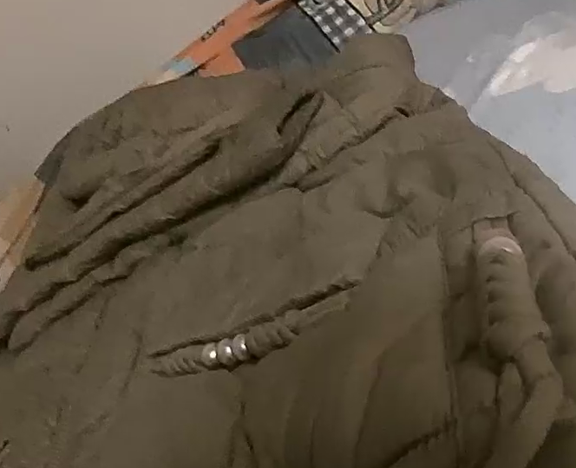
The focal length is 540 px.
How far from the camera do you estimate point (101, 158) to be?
48.3cm

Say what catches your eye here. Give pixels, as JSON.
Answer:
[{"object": "drawstring cord", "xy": [507, 349]}]

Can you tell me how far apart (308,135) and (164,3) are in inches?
38.66

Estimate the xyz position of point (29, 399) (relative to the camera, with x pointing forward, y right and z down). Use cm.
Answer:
(32.9, -18.2, 10.1)

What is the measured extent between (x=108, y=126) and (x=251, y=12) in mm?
419

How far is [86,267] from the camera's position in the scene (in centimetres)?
40.6

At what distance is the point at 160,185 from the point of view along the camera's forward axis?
388 millimetres

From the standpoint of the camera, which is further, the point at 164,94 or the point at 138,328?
the point at 164,94

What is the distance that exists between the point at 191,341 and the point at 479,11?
0.583 meters

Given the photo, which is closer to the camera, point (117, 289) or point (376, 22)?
point (117, 289)

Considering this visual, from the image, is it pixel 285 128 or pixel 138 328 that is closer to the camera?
pixel 138 328

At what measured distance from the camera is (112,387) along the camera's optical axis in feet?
0.851

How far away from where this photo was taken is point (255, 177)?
35.1 centimetres

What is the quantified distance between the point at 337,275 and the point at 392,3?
1.999 feet

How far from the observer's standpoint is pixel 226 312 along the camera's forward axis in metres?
0.242

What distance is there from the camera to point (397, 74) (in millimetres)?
389

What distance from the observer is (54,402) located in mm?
299

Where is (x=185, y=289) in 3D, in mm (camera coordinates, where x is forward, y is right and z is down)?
(297, -58, 30)
